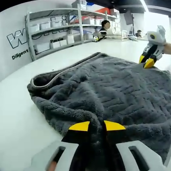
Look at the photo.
Camera distance of point (113,96) in cm?
Answer: 15.5
I'm wondering how far point (113,96) is from point (92,46). Give it in cm.
Answer: 75.4
Give me the range from the camera to point (121,46). Give it in cm.
Answer: 68.2
Guess how far point (36,126) is from the lens. Give it in cm.
Answer: 13.6
